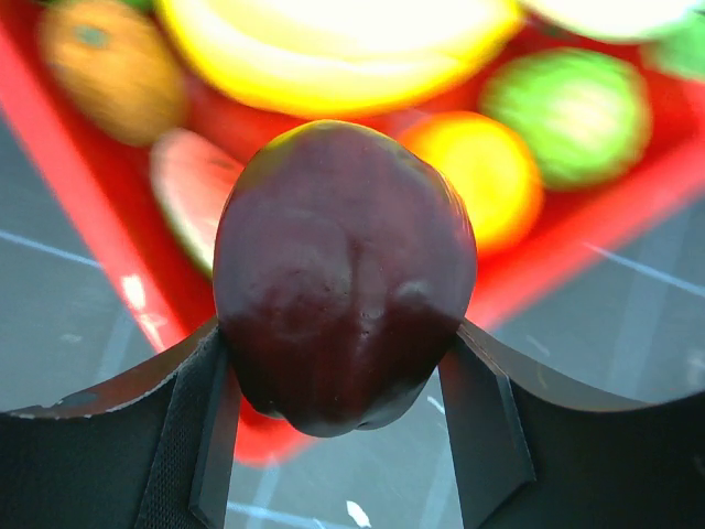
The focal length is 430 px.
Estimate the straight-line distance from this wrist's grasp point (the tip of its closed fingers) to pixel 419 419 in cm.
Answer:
14.6

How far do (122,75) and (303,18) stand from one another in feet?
0.27

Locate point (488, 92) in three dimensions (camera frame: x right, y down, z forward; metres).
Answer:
(0.075, -0.098, 0.240)

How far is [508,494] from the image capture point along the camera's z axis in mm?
77

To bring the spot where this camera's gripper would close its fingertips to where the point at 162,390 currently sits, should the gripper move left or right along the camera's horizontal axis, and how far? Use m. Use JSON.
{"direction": "left", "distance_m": 0.031}

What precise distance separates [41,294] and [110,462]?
21.8 cm

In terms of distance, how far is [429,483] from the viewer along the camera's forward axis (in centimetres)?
26.8

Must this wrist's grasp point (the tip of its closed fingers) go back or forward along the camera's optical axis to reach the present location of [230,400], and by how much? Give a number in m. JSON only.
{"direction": "back", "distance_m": 0.036}

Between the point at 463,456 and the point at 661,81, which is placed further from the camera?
the point at 661,81

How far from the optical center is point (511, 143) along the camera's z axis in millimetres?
215

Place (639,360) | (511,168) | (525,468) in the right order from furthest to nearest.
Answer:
1. (639,360)
2. (511,168)
3. (525,468)

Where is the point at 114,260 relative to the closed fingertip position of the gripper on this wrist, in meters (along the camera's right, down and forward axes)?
(-0.088, -0.021, 0.015)

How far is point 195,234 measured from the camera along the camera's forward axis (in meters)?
0.20

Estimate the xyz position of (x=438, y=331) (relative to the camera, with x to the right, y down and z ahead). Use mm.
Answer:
(22, 17, 113)

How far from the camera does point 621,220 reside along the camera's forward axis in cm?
20.6

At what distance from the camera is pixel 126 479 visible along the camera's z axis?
0.06 m

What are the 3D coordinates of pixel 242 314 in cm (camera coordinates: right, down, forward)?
(-2.7, 1.2, 10.6)

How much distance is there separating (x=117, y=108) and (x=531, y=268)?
199mm

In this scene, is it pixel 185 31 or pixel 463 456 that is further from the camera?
pixel 185 31

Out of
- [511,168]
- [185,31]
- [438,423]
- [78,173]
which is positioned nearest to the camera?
[78,173]

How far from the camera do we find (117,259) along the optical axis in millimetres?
164

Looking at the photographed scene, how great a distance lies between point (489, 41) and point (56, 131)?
19.9 centimetres

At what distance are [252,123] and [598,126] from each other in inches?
7.12

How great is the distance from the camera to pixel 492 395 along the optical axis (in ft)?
0.28

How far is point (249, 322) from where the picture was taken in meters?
0.10

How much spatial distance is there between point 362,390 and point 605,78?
8.02 inches

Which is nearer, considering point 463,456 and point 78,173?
point 463,456
